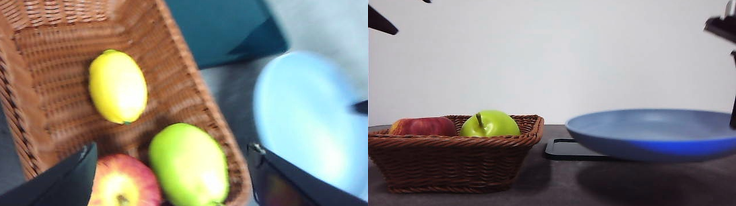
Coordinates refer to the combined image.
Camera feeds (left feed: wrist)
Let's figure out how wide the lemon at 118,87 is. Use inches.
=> 2.3 in
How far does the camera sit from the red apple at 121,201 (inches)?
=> 9.5 in
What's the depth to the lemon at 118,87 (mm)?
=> 293 mm
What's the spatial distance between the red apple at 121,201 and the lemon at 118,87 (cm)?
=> 10.5 cm
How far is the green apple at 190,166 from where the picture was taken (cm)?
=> 27.3 cm
